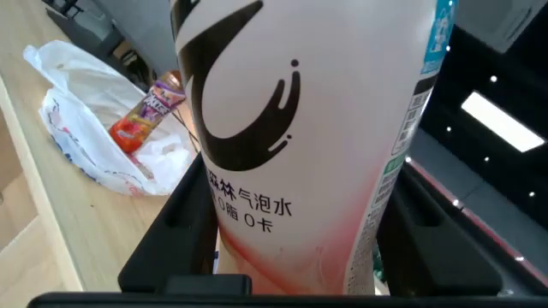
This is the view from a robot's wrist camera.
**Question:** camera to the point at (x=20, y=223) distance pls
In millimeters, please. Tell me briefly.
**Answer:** Around 335 mm.

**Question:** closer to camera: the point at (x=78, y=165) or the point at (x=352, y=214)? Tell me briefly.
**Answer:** Closer: the point at (x=352, y=214)

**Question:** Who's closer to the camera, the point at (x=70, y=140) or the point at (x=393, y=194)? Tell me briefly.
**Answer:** The point at (x=393, y=194) is closest.

